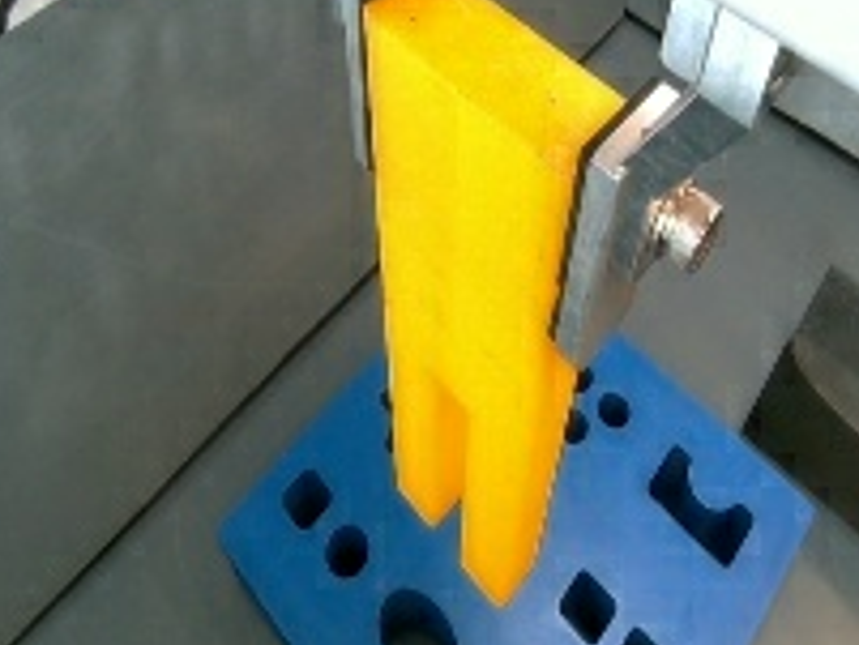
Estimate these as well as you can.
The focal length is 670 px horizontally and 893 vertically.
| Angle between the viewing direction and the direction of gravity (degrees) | 38 |
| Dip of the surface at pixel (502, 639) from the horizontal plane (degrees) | 1 |
